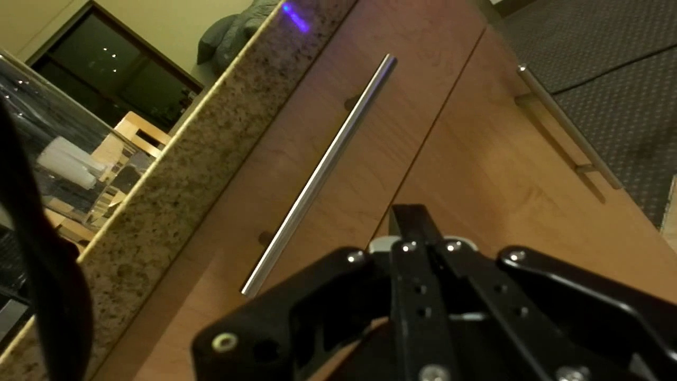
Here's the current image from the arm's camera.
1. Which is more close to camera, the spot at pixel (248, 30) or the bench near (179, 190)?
The bench near (179, 190).
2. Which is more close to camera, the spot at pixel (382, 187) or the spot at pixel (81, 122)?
The spot at pixel (382, 187).
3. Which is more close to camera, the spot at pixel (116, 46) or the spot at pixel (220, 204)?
The spot at pixel (220, 204).
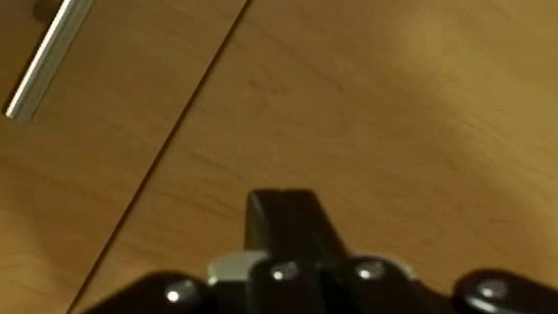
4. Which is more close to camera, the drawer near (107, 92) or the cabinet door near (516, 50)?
The drawer.
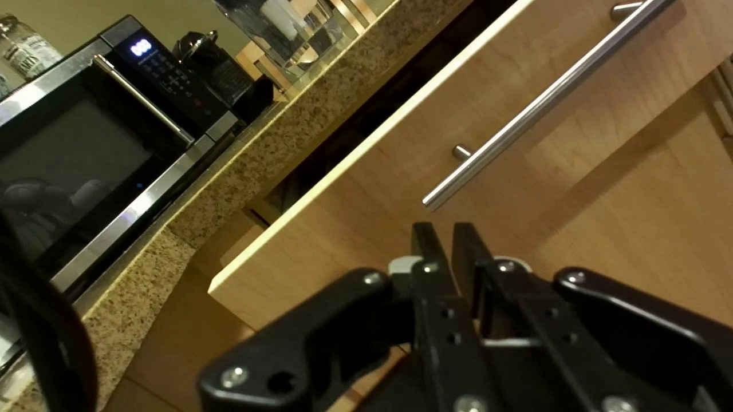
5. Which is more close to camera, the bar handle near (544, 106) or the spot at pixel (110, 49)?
The bar handle near (544, 106).
